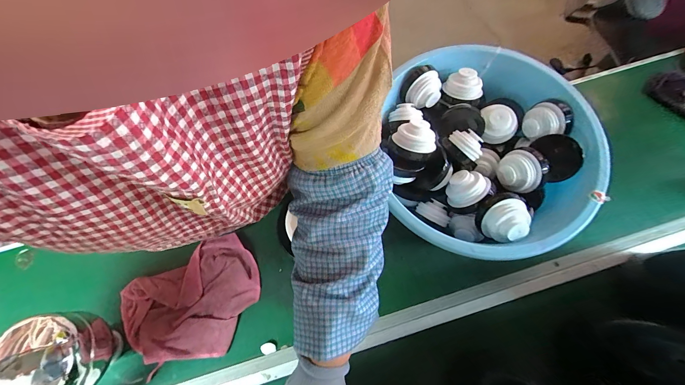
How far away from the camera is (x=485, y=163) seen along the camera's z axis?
532mm

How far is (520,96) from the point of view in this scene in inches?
22.93

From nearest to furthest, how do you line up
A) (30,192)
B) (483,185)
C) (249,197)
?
(30,192) → (249,197) → (483,185)

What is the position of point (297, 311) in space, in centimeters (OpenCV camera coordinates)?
(-5.1, 13.6, 33.5)

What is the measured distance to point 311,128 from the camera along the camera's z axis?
26.3 centimetres

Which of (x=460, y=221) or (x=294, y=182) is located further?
(x=460, y=221)

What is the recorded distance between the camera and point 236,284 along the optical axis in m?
0.521

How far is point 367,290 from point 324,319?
0.058 metres

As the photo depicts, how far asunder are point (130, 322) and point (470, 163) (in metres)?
0.648

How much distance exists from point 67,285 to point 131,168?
0.632 m

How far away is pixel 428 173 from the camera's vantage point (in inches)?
19.20

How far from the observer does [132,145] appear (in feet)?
0.538

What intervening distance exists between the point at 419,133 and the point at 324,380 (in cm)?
35.9

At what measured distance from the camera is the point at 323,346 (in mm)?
309

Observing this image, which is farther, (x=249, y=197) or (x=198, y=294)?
(x=198, y=294)

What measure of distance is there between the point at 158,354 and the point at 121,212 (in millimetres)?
376

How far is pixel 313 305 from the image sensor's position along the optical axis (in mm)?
321

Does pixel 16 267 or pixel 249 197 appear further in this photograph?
pixel 16 267

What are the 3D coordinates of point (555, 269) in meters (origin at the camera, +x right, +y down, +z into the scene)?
(0.394, 0.143, 0.544)

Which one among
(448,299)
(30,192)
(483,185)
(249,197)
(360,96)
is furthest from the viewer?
(448,299)

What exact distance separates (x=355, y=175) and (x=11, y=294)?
0.704 meters

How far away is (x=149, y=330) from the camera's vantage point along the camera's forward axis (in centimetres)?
50.7

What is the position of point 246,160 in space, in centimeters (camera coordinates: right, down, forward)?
(-8.4, -2.8, 25.9)
